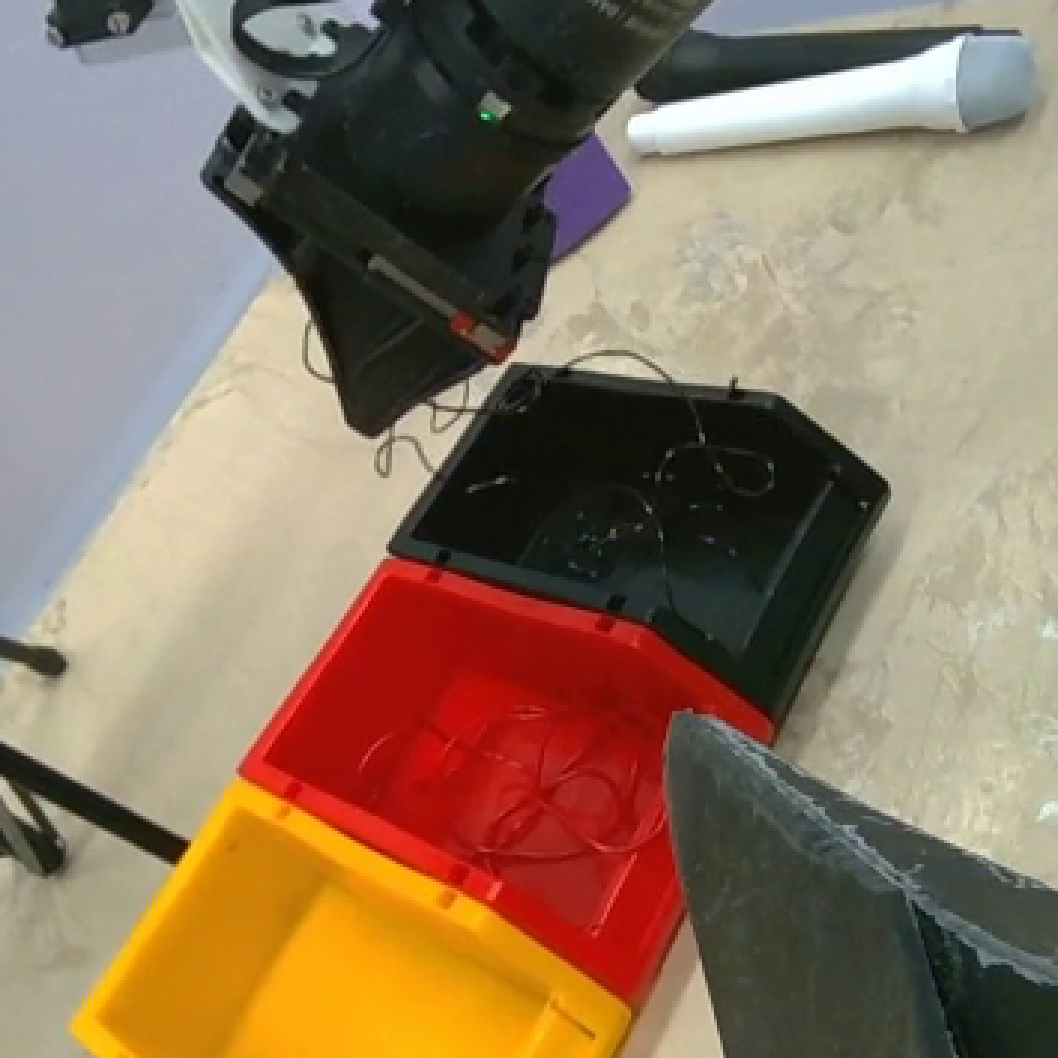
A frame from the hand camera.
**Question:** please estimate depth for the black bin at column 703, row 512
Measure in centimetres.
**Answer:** It's 55.5 cm away.

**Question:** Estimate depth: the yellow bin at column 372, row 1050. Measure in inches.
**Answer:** 18.7 in or so.

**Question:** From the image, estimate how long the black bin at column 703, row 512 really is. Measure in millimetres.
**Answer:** I make the black bin at column 703, row 512 about 183 mm.

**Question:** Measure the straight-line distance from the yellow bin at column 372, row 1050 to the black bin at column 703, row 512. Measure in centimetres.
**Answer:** Around 28.4 cm, point to point.

